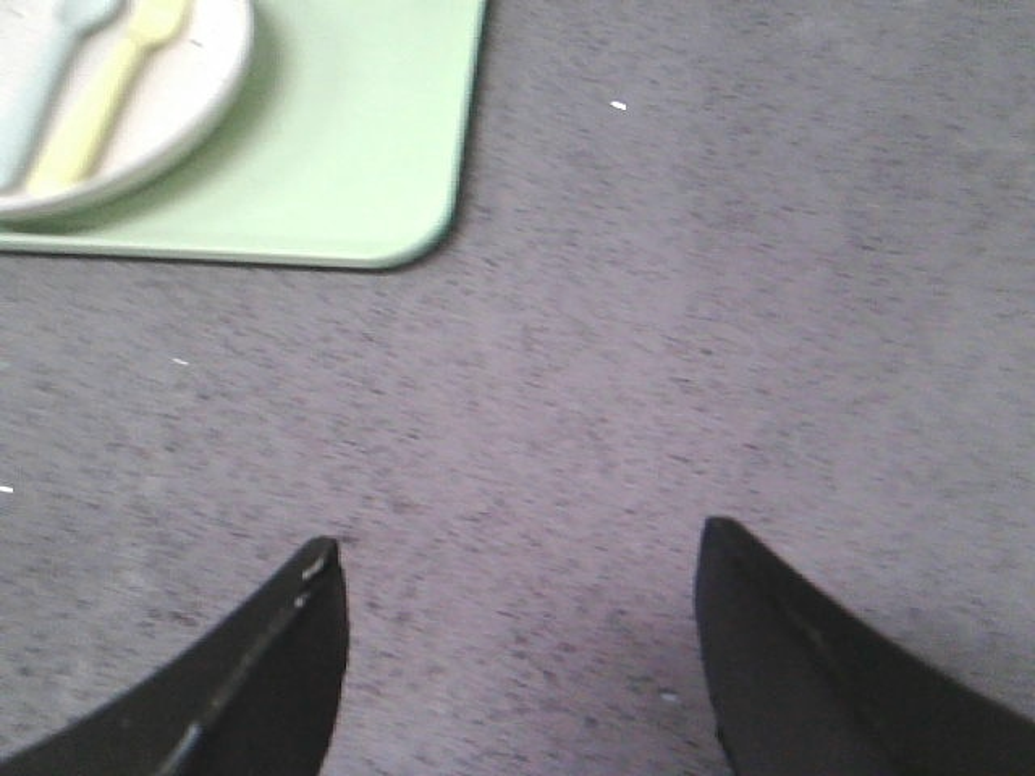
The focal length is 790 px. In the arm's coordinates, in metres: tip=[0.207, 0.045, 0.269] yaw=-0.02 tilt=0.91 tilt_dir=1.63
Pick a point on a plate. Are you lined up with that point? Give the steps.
Plate: pixel (185, 88)
Going straight down, the gripper lands at: (591, 734)
Gap right in the picture ≈ -0.187 m
Gap up in the picture ≈ 0.306 m
Picture right, in the arm's axes = (cos(yaw), sin(yaw)) = (cos(-0.02), sin(-0.02)) = (1.000, -0.020)
Picture up, in the arm's axes = (-sin(yaw), cos(yaw)) = (0.020, 1.000)
Move = gap right × picture right + gap up × picture up = -0.187 × (1.000, -0.020) + 0.306 × (0.020, 1.000) = (-0.181, 0.310) m
Goal = tip + move = (0.207, 0.045) + (-0.181, 0.310) = (0.026, 0.355) m
Distance to move = √((-0.181)² + 0.310²) = 0.359 m
Lined up (within 0.02 m)? 0.359 ≥ 0.02, so no
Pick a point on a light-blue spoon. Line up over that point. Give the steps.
Light-blue spoon: pixel (26, 122)
Going straight down, the gripper lands at: (591, 734)
Gap right in the picture ≈ -0.263 m
Gap up in the picture ≈ 0.285 m
Picture right, in the arm's axes = (cos(yaw), sin(yaw)) = (cos(-0.02), sin(-0.02)) = (1.000, -0.020)
Picture up, in the arm's axes = (-sin(yaw), cos(yaw)) = (0.020, 1.000)
Move = gap right × picture right + gap up × picture up = -0.263 × (1.000, -0.020) + 0.285 × (0.020, 1.000) = (-0.257, 0.290) m
Goal = tip + move = (0.207, 0.045) + (-0.257, 0.290) = (-0.050, 0.335) m
Distance to move = √((-0.257)² + 0.290²) = 0.387 m
Already lined up (within 0.02 m)? 0.387 ≥ 0.02, so no
